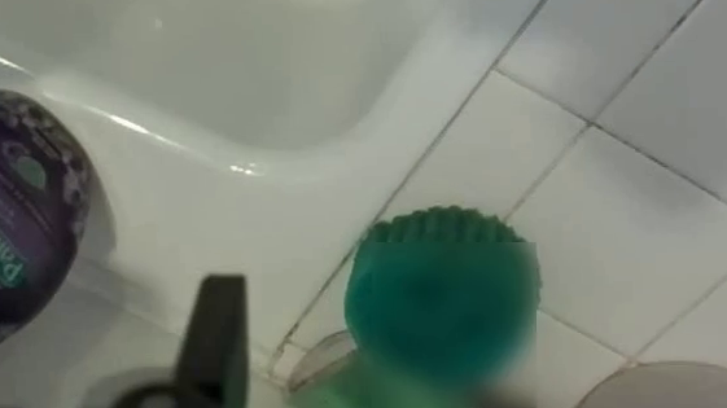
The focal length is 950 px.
the green sponge at pixel 442,283 how wide
Measure in millimetres. Digits only.
Answer:
95
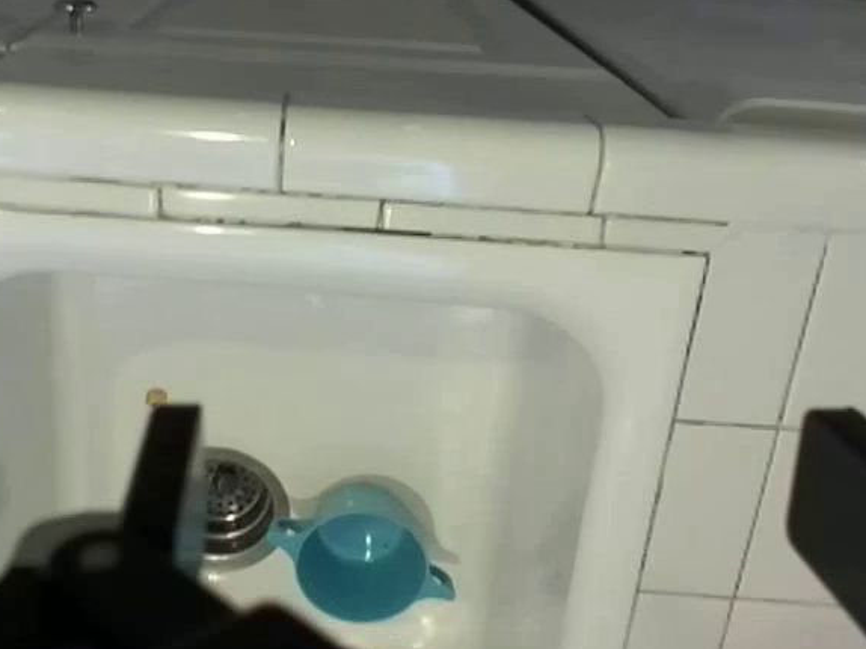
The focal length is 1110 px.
the blue cup how wide
Measure in millimetres. Digits only.
Answer:
99
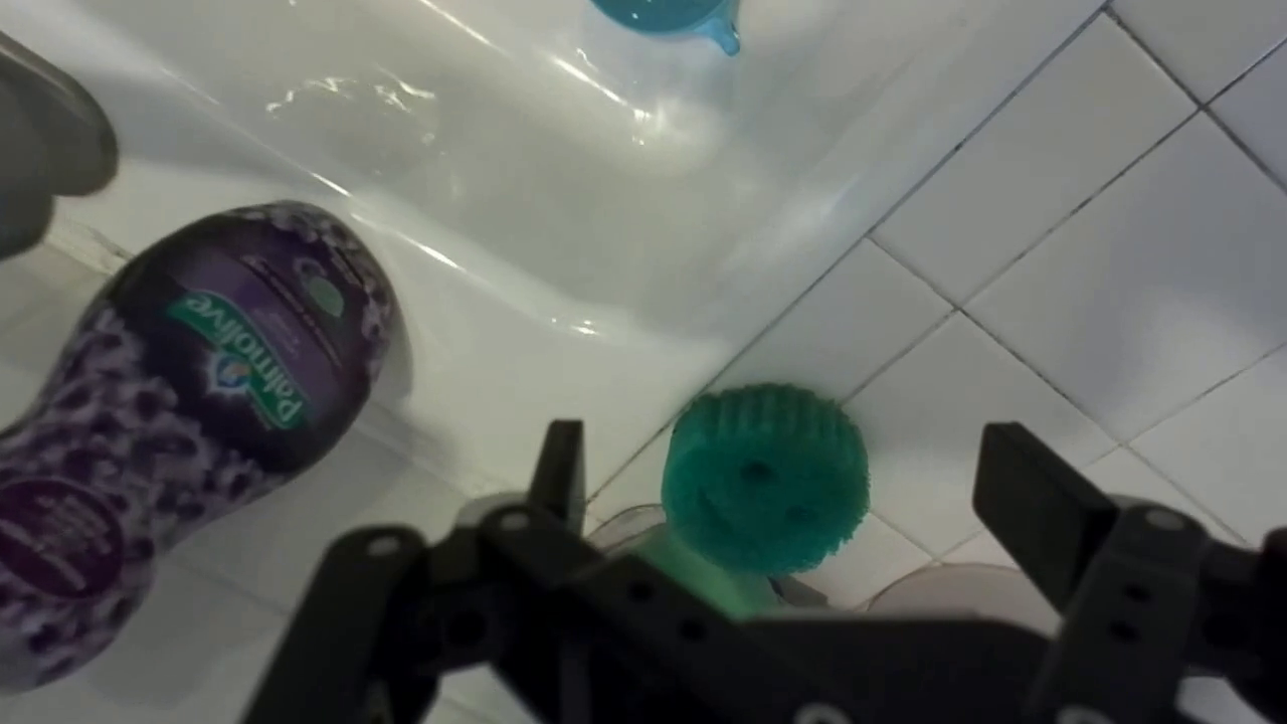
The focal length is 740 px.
the round teal sponge how wide
Measure in millimetres. Digits only.
Answer:
94
